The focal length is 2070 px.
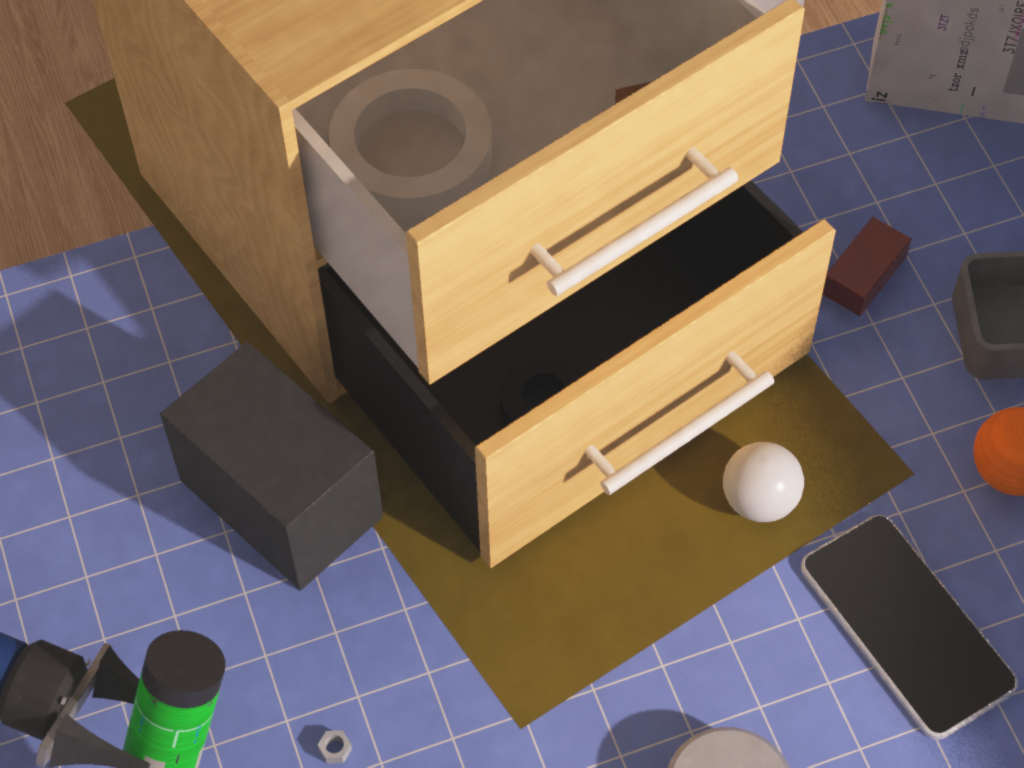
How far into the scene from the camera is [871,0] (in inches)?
113.63

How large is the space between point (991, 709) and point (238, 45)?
2.185 feet

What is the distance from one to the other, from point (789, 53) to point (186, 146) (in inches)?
17.25

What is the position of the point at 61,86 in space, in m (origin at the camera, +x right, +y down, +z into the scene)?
(-0.613, -0.405, 2.822)

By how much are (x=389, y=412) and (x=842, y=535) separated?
0.331m

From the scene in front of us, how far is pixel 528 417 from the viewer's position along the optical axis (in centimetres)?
133.1

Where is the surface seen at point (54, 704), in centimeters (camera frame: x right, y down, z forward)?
(-27.5, 19.3, 124.7)

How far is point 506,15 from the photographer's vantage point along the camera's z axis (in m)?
1.488

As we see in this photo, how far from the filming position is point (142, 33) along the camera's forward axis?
140.5 cm

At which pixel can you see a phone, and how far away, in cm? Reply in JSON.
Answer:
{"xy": [909, 626], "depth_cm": 142.7}

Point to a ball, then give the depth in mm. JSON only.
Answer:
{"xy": [763, 482], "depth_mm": 1434}

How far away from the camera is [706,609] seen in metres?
1.444

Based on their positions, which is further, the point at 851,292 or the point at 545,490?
the point at 851,292

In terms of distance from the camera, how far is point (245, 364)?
1.435 m

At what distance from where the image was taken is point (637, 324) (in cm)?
155.2

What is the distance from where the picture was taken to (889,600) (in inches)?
56.57

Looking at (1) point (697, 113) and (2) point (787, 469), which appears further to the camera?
(2) point (787, 469)

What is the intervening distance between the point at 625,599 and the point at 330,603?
0.206m

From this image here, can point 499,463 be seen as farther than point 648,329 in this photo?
No
